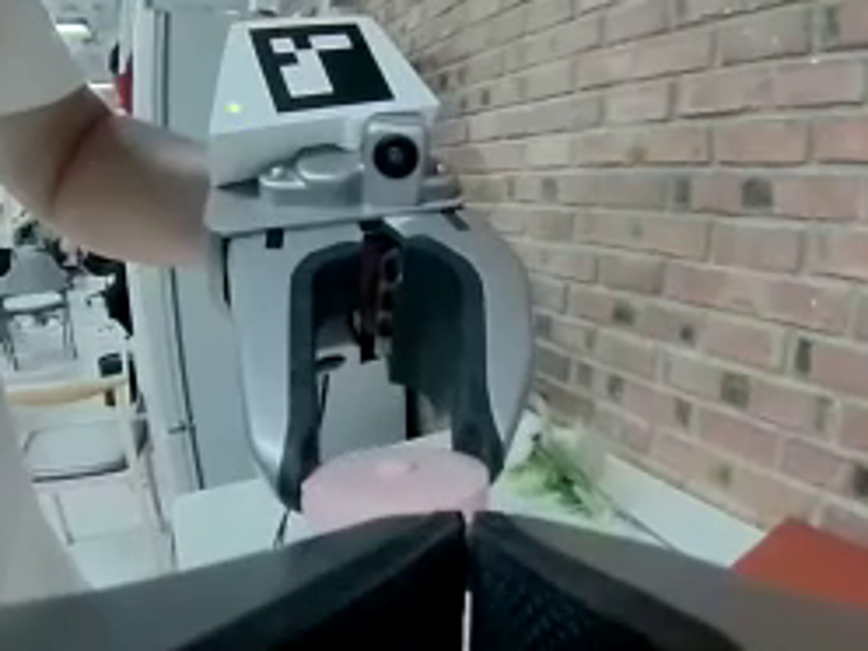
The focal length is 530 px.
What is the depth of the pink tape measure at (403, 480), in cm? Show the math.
Physical size ≈ 4.8 cm
Edge pixels: (303, 491), (484, 472)
Apparent size = √((484 − 303)² + (491 − 472)²) = 182 px
Distance from the camera = focal length × physical size ÷ apparent size = 530 × 4.8 ÷ 182 = 14.0 cm
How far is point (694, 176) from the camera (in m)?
0.630
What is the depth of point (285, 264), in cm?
18.0
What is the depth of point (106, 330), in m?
3.669
